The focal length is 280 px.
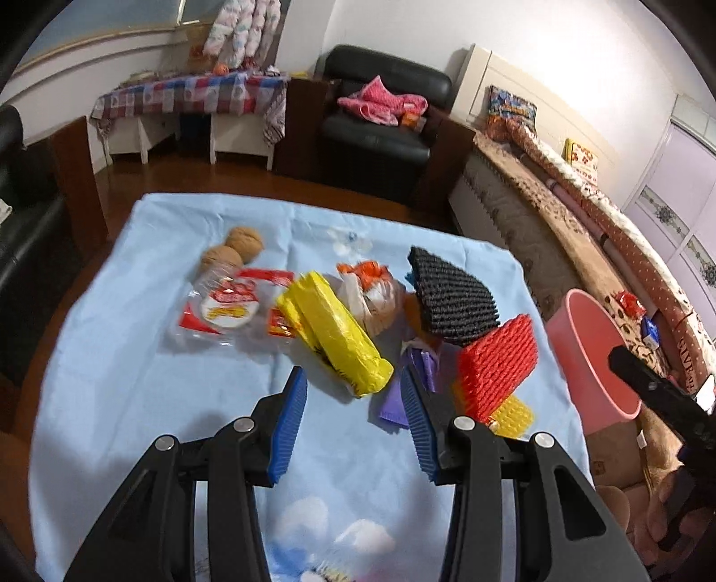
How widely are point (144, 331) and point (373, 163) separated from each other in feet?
4.190

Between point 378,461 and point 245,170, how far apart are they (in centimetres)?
152.6

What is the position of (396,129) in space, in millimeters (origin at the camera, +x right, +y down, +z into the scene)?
(209, -901, 1206)

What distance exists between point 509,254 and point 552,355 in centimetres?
16.9

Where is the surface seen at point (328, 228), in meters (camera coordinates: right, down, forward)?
(-0.029, -0.079, 0.279)

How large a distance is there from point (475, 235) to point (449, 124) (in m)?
0.550

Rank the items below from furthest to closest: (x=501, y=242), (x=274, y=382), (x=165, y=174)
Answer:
(x=165, y=174) → (x=501, y=242) → (x=274, y=382)

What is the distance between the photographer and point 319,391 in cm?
18.8

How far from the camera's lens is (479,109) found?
4.455 ft

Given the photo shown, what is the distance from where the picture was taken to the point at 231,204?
0.266m

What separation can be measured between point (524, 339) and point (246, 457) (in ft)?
0.714

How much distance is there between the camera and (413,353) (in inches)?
7.75

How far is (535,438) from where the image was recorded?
2.50 inches

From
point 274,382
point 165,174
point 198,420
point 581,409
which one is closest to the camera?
point 198,420

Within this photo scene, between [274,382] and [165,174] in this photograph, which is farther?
[165,174]

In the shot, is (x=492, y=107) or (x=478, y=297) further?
(x=492, y=107)

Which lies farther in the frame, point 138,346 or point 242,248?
point 242,248

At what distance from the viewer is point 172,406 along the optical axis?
147 millimetres

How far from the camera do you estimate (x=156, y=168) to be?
1166mm

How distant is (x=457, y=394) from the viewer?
0.671ft

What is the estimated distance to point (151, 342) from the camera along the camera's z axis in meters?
0.168

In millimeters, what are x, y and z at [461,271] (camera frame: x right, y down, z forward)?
(91, -28, 227)

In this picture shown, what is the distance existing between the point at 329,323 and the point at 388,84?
67.04 inches
